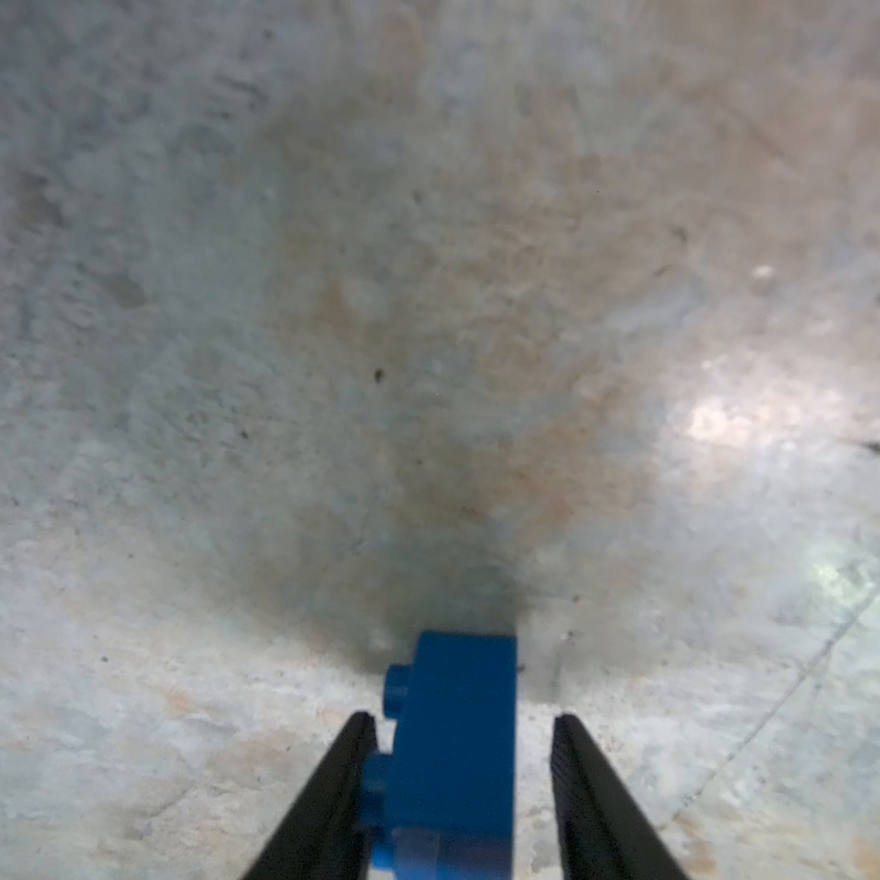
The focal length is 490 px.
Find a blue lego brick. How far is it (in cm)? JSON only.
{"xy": [439, 790], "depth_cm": 7.2}
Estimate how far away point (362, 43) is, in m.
0.052
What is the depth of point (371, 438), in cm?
7.6
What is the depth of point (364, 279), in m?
0.064
